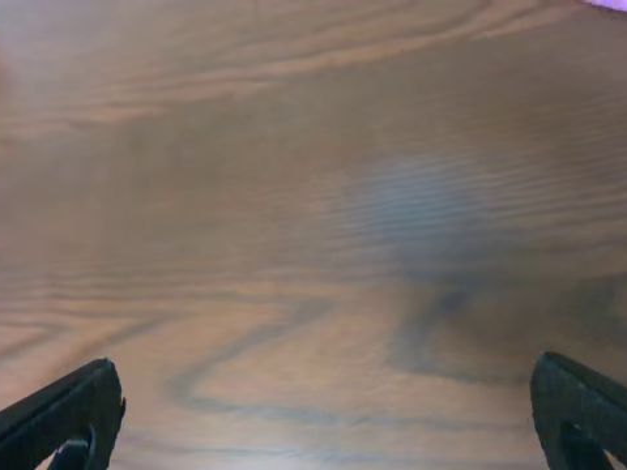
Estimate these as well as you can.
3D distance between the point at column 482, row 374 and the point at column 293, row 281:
11.8 cm
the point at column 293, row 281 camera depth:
26.3 cm
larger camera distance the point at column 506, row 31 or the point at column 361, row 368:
The point at column 506, row 31
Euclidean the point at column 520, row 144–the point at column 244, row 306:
19.6 cm
